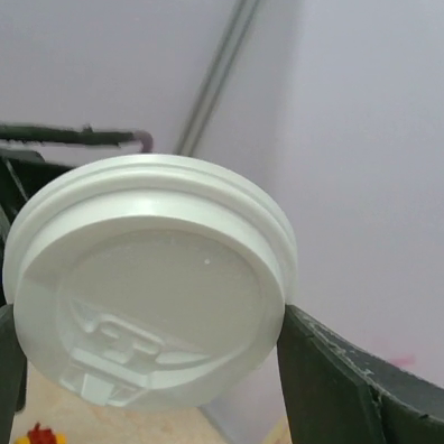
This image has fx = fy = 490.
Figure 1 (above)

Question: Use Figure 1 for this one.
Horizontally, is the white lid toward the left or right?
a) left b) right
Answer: a)

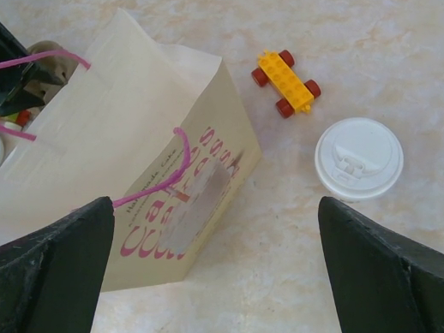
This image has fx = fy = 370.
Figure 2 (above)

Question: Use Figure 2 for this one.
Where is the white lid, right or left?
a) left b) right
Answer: b)

